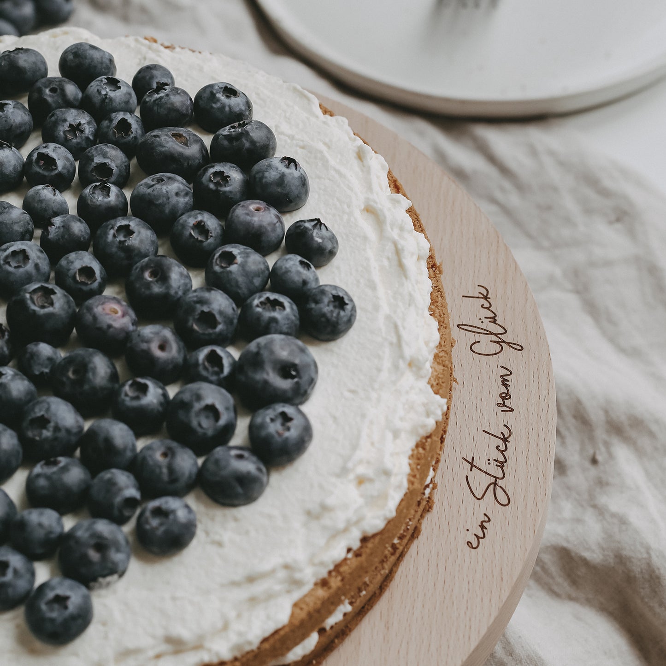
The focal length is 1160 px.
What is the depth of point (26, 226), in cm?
30.7
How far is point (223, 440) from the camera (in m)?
0.276
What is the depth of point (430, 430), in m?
0.300
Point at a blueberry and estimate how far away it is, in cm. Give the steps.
Position in the image: (275, 372)
Edge pixels: (236, 381), (315, 362)
Apparent size = √((315 − 236)² + (381 − 362)²) = 81 px
Real size ≈ 2.0 cm
Distance from the camera = focal length × real size / apparent size = 1160 × 2.0 / 81 = 28.6 cm
